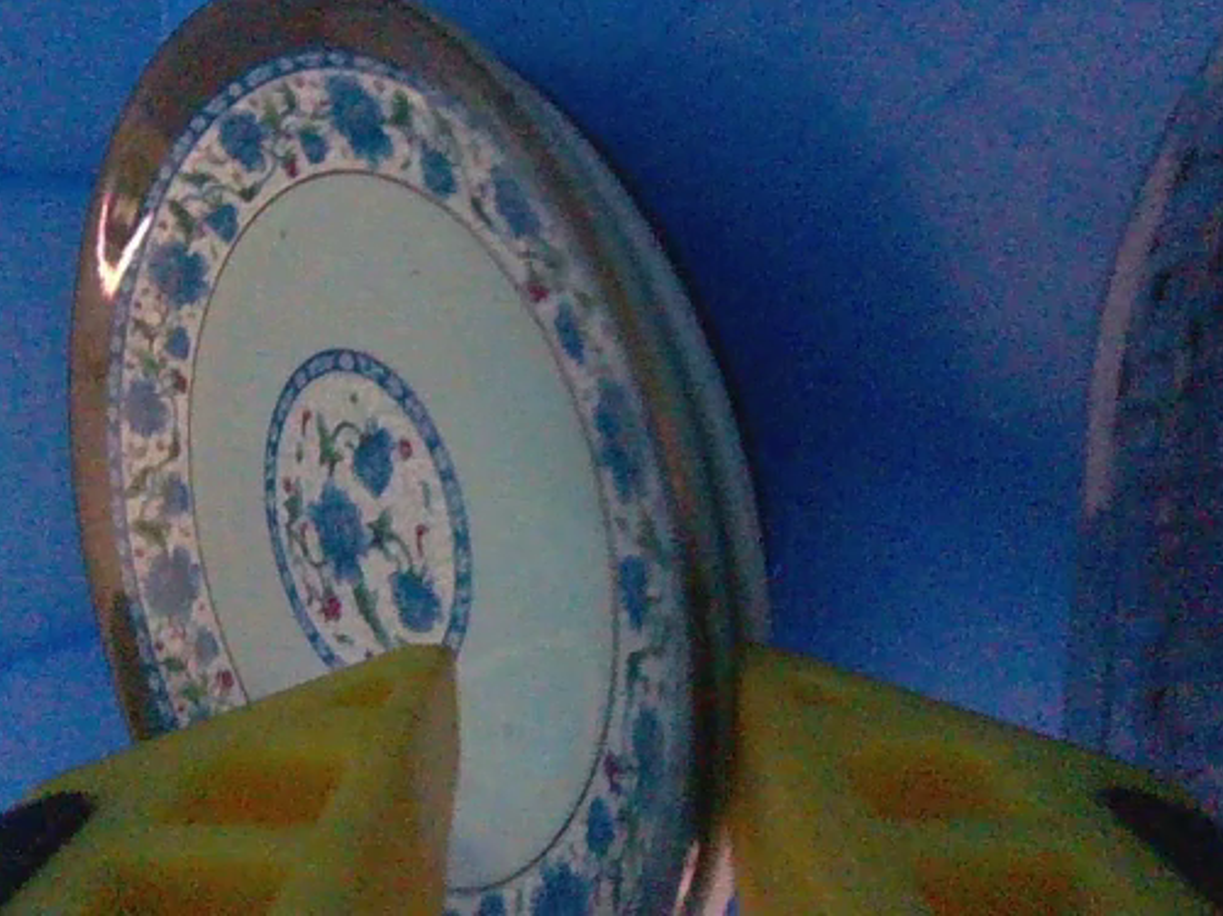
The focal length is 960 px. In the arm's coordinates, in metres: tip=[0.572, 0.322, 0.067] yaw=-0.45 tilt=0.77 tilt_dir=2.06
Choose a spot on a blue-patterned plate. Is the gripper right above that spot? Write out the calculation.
Blue-patterned plate: pixel (391, 392)
Spot straight below the gripper: (658, 656)
Gap right in the image ≈ -0.050 m
Gap up in the image ≈ 0.026 m
Image right, in the arm's axes = (cos(yaw), sin(yaw)) = (cos(-0.45), sin(-0.45)) = (0.900, -0.435)
Image up, in the arm's axes = (-sin(yaw), cos(yaw)) = (0.435, 0.900)
Move = gap right × image right + gap up × image up = -0.050 × (0.900, -0.435) + 0.026 × (0.435, 0.900) = (-0.034, 0.045) m
Goal = tip + move = (0.572, 0.322) + (-0.034, 0.045) = (0.538, 0.367) m
Length of the move = √((-0.034)² + 0.045²) = 0.056 m
Lined up (within 0.02 m)? 0.056 ≥ 0.02, so no
